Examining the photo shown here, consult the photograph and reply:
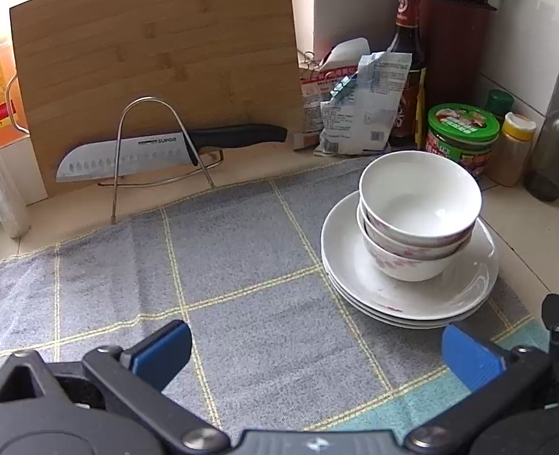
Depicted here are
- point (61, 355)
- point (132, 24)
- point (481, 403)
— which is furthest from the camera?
point (132, 24)

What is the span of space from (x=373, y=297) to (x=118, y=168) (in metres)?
0.339

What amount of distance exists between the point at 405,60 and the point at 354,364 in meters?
0.386

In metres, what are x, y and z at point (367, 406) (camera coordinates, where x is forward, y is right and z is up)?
(0.300, 0.073, -0.153)

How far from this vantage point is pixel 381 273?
0.378 meters

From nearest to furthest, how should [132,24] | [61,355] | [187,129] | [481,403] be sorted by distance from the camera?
[481,403]
[61,355]
[132,24]
[187,129]

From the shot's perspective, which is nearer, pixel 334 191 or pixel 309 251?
pixel 309 251

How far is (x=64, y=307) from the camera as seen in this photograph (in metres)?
0.387

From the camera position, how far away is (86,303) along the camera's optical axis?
392 mm

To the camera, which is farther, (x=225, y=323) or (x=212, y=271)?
(x=212, y=271)

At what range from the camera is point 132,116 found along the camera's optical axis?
434 mm

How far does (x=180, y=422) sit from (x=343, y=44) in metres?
0.565

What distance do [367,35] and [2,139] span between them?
1.889 feet

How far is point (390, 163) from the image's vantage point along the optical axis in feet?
1.188

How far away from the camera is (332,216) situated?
40.4 cm

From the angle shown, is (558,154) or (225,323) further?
(558,154)

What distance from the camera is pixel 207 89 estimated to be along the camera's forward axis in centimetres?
45.5

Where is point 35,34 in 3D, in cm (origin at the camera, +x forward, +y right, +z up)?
(35.4, -29.8, 22.8)

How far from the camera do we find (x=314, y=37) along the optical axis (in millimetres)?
535

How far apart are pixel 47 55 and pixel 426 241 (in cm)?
46.1

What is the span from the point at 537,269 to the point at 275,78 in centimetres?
40.6

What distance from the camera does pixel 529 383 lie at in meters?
0.075

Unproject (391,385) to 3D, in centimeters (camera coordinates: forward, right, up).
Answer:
(31.1, 9.6, -14.0)
